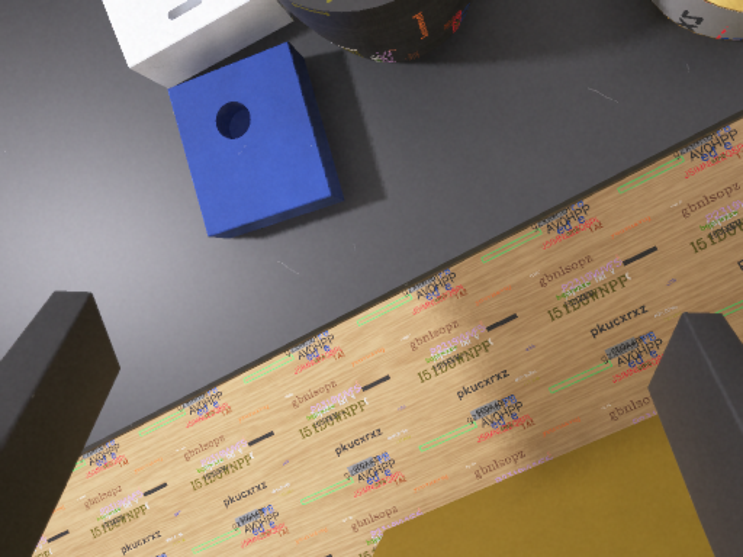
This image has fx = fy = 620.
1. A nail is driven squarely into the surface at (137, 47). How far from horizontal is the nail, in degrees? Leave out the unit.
90
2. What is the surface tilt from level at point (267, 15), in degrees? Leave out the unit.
90
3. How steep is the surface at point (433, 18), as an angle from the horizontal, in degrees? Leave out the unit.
85
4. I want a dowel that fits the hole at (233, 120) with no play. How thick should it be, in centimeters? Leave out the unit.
1.7
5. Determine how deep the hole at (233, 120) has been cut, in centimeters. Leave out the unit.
1.4
